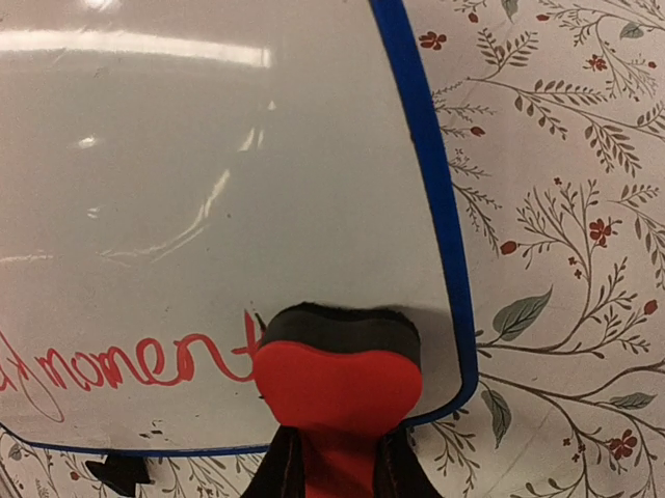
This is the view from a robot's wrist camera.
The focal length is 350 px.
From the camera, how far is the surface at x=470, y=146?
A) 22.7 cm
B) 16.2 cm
B
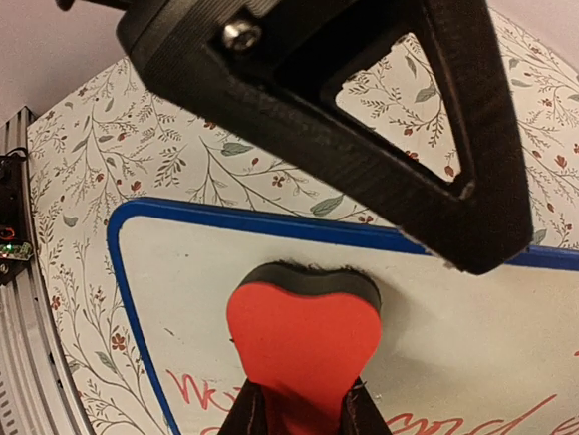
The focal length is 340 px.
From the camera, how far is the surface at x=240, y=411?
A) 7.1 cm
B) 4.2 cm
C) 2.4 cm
A
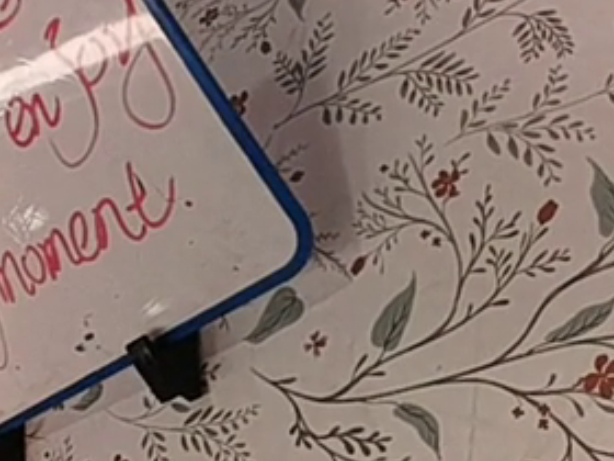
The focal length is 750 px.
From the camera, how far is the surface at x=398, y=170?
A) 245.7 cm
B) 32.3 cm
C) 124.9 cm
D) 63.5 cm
B
